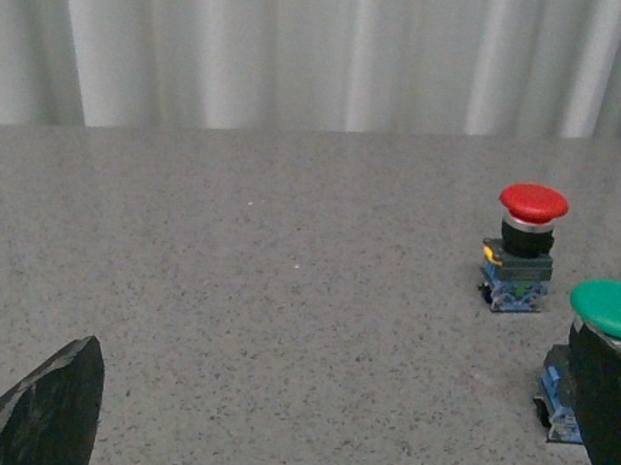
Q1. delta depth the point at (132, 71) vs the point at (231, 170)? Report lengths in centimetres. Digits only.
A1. 9.0

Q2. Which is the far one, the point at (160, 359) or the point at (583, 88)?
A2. point at (583, 88)

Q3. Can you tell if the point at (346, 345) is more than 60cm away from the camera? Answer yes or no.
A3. no

